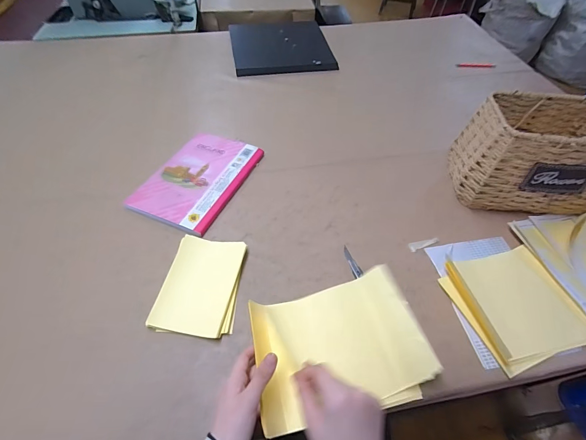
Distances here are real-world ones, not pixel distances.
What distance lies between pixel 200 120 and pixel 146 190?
28.1cm

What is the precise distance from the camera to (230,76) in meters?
0.897

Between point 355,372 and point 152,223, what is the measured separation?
0.424 meters

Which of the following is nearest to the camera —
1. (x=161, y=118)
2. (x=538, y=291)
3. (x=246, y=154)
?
(x=538, y=291)

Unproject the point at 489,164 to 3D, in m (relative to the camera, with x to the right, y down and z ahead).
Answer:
(0.334, -0.094, 0.528)

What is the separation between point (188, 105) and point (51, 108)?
0.984ft

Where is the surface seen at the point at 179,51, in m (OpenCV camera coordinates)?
(-0.353, -0.524, 0.968)

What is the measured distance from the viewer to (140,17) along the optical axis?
1077 millimetres

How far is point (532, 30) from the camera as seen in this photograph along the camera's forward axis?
2118 millimetres

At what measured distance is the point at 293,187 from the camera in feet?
2.100

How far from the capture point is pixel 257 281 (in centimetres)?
51.6

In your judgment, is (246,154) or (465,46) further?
(465,46)

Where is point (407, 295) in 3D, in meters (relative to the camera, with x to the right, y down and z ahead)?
(0.183, 0.120, 0.495)

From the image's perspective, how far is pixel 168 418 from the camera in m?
0.389

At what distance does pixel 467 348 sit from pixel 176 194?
0.555 m

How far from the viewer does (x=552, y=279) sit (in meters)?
0.505

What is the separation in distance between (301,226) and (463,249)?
290 mm

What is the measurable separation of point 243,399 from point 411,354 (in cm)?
22.2

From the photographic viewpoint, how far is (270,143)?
0.753 m

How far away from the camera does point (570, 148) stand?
0.481 meters

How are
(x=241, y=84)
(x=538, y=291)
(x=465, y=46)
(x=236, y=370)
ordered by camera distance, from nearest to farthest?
(x=236, y=370), (x=538, y=291), (x=241, y=84), (x=465, y=46)

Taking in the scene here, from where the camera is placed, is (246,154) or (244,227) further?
(246,154)

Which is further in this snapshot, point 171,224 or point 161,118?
point 161,118
